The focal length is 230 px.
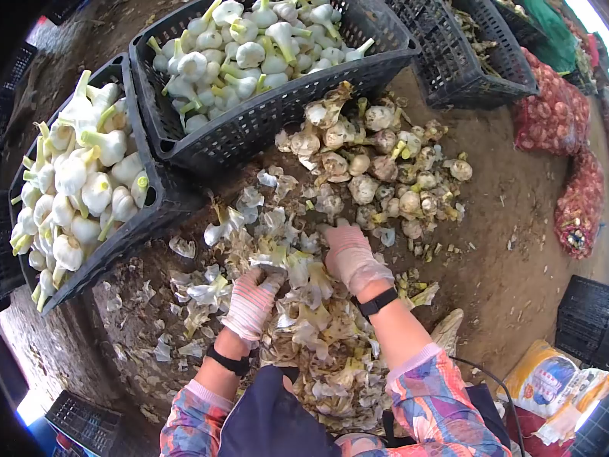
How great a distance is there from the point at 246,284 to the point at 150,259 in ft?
0.96

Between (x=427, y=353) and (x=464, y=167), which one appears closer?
(x=427, y=353)

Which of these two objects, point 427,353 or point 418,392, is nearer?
point 418,392

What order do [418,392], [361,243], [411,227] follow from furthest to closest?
[411,227]
[361,243]
[418,392]

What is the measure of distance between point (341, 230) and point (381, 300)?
0.498 feet

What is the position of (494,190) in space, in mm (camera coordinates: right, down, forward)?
(567, -118, 524)

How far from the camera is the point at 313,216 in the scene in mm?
510

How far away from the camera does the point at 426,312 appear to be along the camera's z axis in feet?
1.82

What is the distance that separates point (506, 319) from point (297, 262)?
82.5cm

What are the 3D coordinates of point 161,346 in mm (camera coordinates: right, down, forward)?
(-370, 294, 457)

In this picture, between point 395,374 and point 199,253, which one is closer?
point 395,374

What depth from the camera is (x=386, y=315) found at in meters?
0.34

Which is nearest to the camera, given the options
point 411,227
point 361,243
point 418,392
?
point 418,392

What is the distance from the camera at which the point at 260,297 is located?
0.34 metres

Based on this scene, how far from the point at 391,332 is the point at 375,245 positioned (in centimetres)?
23.8

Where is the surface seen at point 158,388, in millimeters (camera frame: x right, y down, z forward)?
(-441, 460, 464)

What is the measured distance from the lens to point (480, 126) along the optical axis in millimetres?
495

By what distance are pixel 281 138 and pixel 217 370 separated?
418 mm

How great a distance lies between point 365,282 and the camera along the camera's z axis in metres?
0.37

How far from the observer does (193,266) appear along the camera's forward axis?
1.615 feet

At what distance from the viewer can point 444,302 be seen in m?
0.58

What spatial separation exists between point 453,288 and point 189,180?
2.403 ft

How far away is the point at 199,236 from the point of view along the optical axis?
0.50m
